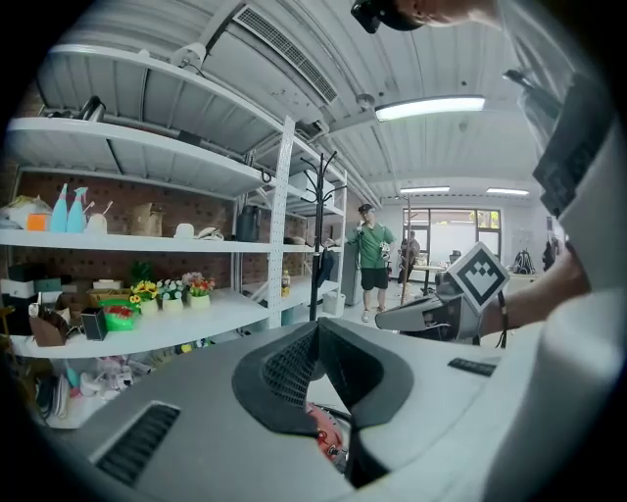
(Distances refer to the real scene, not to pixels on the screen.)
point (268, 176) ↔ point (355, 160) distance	2.75 metres
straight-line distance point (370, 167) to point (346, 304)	3.05 metres
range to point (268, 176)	0.82 metres
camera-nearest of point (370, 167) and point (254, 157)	point (254, 157)
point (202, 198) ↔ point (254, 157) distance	0.66 metres
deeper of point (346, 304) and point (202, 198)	point (346, 304)
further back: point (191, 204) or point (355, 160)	point (355, 160)
